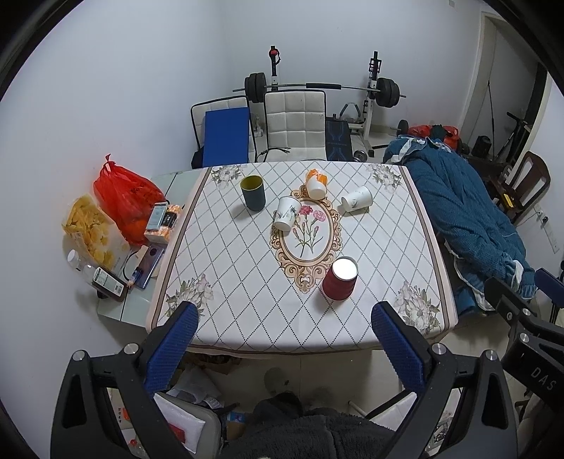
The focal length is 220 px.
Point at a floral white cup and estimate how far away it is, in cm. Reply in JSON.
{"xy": [287, 214], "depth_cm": 62.6}
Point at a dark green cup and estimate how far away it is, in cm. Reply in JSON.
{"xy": [253, 192], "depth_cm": 63.6}
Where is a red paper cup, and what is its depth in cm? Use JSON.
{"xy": [340, 279], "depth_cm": 45.0}
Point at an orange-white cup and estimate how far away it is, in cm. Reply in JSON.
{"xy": [316, 184], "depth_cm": 68.0}
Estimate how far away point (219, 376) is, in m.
1.02
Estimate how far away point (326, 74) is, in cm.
176.6
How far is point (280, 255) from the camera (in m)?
0.61
